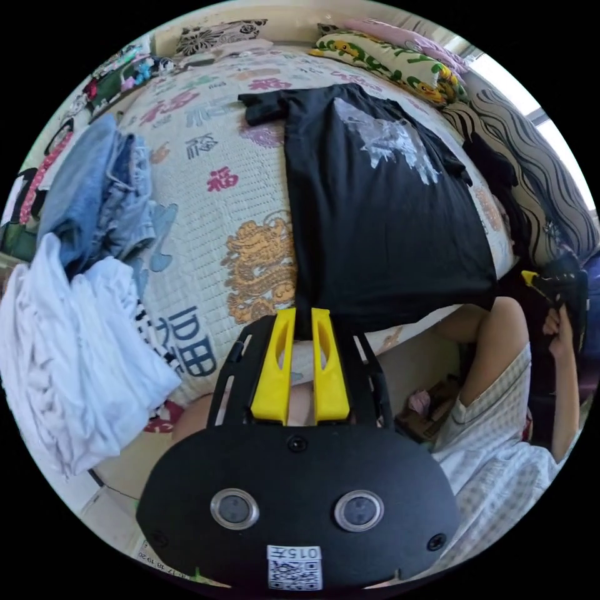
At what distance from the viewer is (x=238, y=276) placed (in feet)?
0.73

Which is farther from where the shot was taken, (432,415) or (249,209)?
(432,415)

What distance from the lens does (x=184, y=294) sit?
0.688 feet

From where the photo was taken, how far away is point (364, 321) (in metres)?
0.25

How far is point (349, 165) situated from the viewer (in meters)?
0.25

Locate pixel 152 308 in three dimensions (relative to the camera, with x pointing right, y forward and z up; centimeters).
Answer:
(-22.3, 20.3, -0.3)

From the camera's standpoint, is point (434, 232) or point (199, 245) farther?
point (434, 232)

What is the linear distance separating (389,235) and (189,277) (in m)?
0.32

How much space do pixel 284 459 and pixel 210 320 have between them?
20.8 centimetres

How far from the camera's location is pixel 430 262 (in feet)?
0.89

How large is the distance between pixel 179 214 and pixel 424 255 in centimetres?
43.0

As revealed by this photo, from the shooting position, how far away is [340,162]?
24.6 centimetres

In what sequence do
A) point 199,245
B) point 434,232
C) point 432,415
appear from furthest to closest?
point 432,415 → point 434,232 → point 199,245

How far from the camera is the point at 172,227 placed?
0.697ft

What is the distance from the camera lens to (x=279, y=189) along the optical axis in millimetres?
241

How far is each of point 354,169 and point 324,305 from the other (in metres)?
0.26

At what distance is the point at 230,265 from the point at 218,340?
10.2 cm

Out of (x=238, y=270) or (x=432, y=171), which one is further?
(x=432, y=171)

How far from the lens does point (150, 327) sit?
19.2 cm

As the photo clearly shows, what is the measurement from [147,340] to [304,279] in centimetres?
23.8

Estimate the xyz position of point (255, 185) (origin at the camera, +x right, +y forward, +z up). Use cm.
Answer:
(-7.4, 23.5, 19.3)

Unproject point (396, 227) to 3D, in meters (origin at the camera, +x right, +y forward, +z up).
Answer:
(0.166, 0.265, 0.139)

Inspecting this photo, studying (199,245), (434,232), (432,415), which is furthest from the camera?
(432,415)
